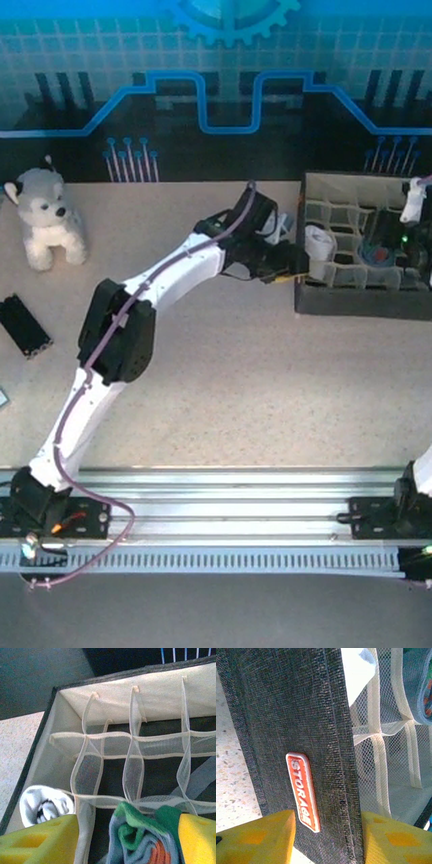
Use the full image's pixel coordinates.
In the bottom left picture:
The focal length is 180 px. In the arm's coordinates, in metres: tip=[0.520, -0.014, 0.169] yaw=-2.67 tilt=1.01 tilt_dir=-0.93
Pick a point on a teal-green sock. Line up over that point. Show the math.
Teal-green sock: pixel (138, 841)
Spot straight below the gripper: (146, 835)
Error right in the picture ~ -0.008 m
Error up in the picture ~ -0.004 m
Picture right, in the arm's axes = (cos(yaw), sin(yaw)) = (cos(-2.67), sin(-2.67)) = (-0.891, -0.454)
Picture up, in the arm's axes = (-sin(yaw), cos(yaw)) = (0.454, -0.891)
Move = error right * picture right + error up * picture up = -0.008 * (-0.891, -0.454) + (-0.004) * (0.454, -0.891) = (0.005, 0.007) m
Goal = tip + move = (0.520, -0.014) + (0.005, 0.007) = (0.525, -0.007) m
Length of the move = sqrt(0.005**2 + 0.007**2) = 0.009 m
Lined up to begin with (within 0.02 m)? 0.009 < 0.02, so yes
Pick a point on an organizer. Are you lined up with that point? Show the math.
Organizer: pixel (161, 697)
Spot straight below the gripper: (146, 835)
Error right in the picture ~ 0.028 m
Error up in the picture ~ 0.165 m
Picture right, in the arm's axes = (cos(yaw), sin(yaw)) = (cos(-2.67), sin(-2.67)) = (-0.891, -0.454)
Picture up, in the arm's axes = (-sin(yaw), cos(yaw)) = (0.454, -0.891)
Move = error right * picture right + error up * picture up = 0.028 * (-0.891, -0.454) + 0.165 * (0.454, -0.891) = (0.050, -0.160) m
Goal = tip + move = (0.520, -0.014) + (0.050, -0.160) = (0.570, -0.174) m
Length of the move = sqrt(0.050**2 + (-0.160)**2) = 0.168 m
Lined up (within 0.02 m)? 0.168 >= 0.02, so no
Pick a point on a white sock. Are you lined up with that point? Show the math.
White sock: pixel (44, 805)
Spot straight below the gripper: (146, 835)
Error right in the picture ~ -0.108 m
Error up in the picture ~ 0.034 m
Picture right, in the arm's axes = (cos(yaw), sin(yaw)) = (cos(-2.67), sin(-2.67)) = (-0.891, -0.454)
Picture up, in the arm's axes = (-sin(yaw), cos(yaw)) = (0.454, -0.891)
Move = error right * picture right + error up * picture up = -0.108 * (-0.891, -0.454) + 0.034 * (0.454, -0.891) = (0.112, 0.019) m
Goal = tip + move = (0.520, -0.014) + (0.112, 0.019) = (0.632, 0.005) m
Length of the move = sqrt(0.112**2 + 0.019**2) = 0.114 m
Lined up (within 0.02 m)? 0.114 >= 0.02, so no
